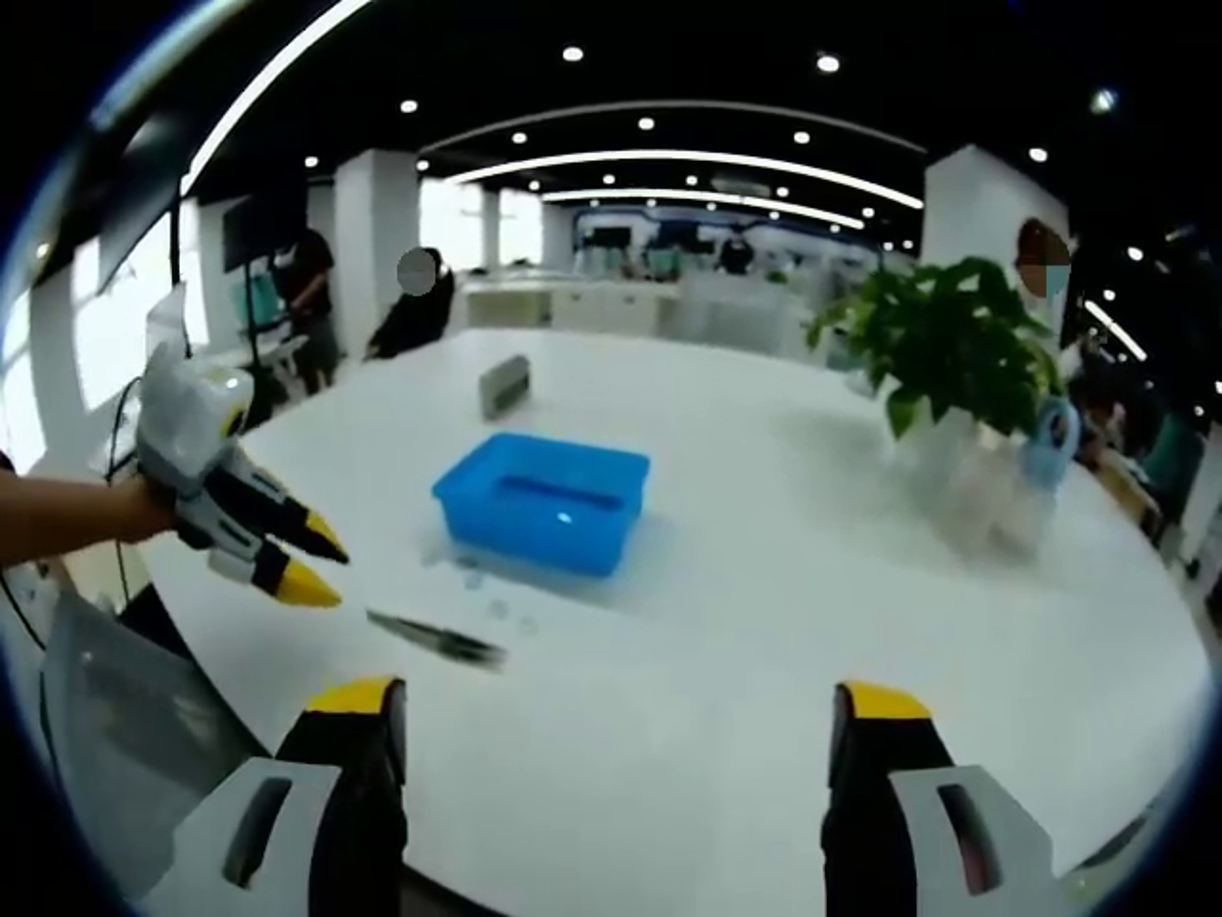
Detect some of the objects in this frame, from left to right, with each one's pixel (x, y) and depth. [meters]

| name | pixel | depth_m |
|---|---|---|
| metal tweezers | [449, 644] | 0.253 |
| blue plastic box | [571, 507] | 0.395 |
| black monitor | [602, 237] | 4.500 |

